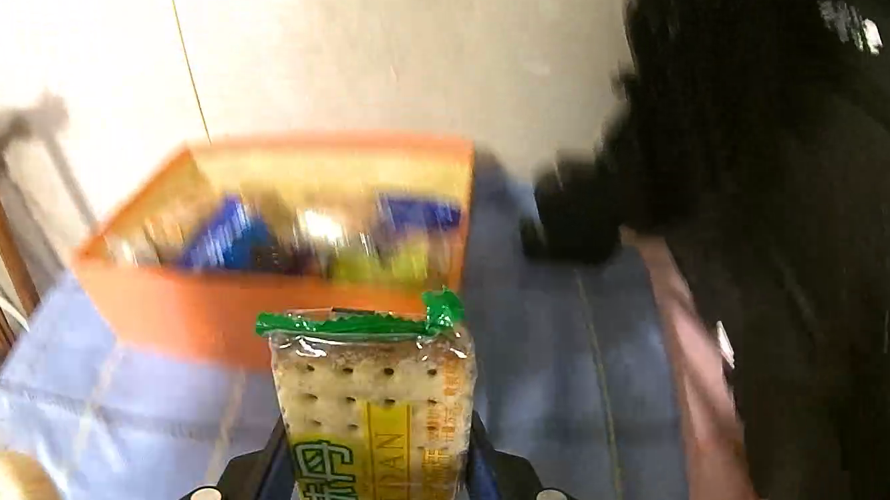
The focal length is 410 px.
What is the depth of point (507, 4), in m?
0.318
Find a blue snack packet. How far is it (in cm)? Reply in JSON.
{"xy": [403, 212], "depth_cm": 39.6}
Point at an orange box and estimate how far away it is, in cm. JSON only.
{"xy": [202, 315], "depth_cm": 29.4}
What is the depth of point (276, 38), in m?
0.372
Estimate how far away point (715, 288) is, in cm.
27.1
